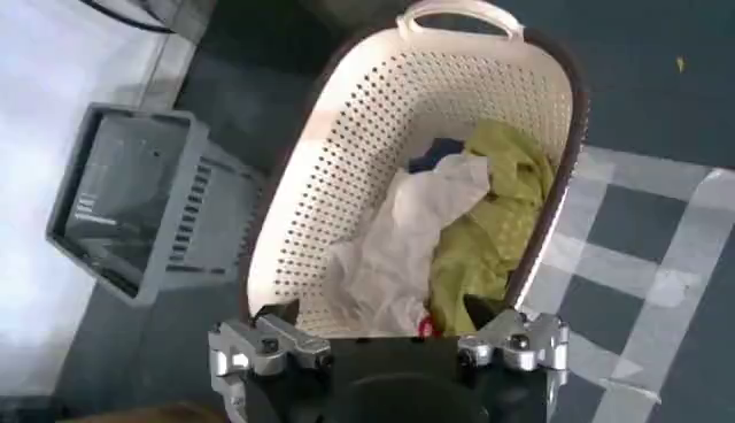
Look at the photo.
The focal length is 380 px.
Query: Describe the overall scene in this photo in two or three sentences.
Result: A camera above a gripper looks down at a pale, perforated basket with a dark rim, which holds crumpled white, yellow-green and dark blue fabric. A grey plastic container lies to the left on a dark floor, and strips of pale tape form a grid on the right. Metal and black parts of the gripper show along the bottom edge.
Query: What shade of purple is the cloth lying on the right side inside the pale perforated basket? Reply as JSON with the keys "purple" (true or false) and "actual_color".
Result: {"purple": false, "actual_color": "yellow-green"}
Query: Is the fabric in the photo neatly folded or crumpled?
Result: Crumpled
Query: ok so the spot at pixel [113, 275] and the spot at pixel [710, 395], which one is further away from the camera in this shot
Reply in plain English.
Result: My answer is the spot at pixel [113, 275].
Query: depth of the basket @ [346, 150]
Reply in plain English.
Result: Its depth is about 49.7 centimetres.
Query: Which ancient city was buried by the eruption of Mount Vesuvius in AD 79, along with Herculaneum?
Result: Pompeii
